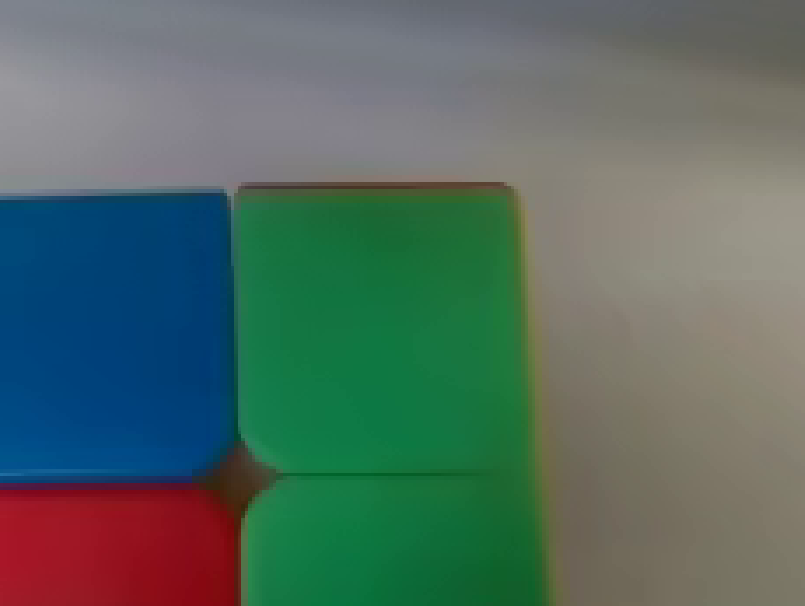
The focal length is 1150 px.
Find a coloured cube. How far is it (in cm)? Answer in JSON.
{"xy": [89, 278], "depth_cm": 9.1}
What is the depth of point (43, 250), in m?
0.091
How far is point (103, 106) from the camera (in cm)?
19.4
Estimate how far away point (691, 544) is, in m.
0.170
